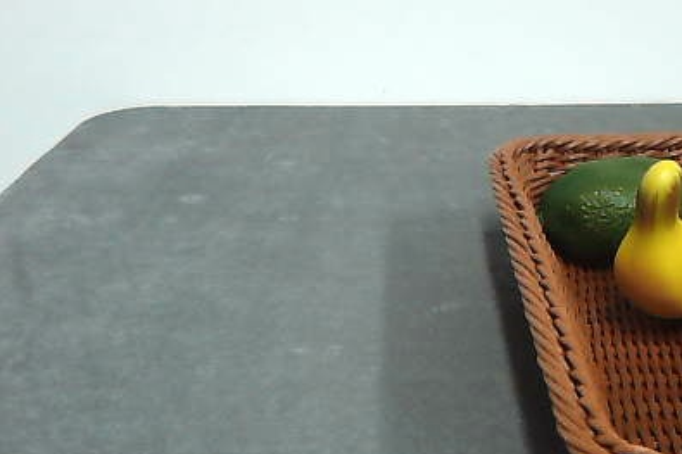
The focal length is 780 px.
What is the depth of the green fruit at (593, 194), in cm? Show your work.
Actual span ≈ 5.6 cm
Endpoints: (566, 258), (609, 157)
Span in pixels = √((609 − 566)² + (258 − 157)²) = 110 px
Depth = focal length × actual span ÷ span in pixels = 780 × 5.6 ÷ 110 = 39.7 cm
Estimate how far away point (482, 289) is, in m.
0.429
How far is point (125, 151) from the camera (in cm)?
62.0
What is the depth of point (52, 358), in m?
0.371
